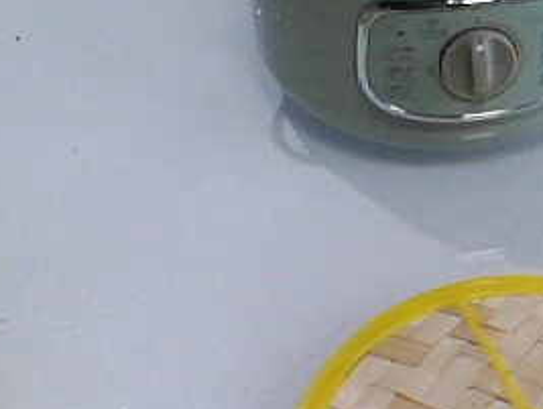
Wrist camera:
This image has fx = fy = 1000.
The image puts the surface at (94, 401) at a depth of 50 centimeters.
The segment joining the surface at (462, 373) and the surface at (438, 88) has a length of 16 centimeters.
The distance from the camera to the surface at (240, 357) is 51 centimeters.
The distance between the camera and the surface at (86, 17) comes out to 75 centimeters.
The estimated distance from the surface at (94, 401) to the surface at (291, 98) is 22 centimeters.
The depth of the surface at (365, 332) is 48 centimeters.
distance from the surface at (240, 357) to the surface at (86, 17) is roughly 34 centimeters
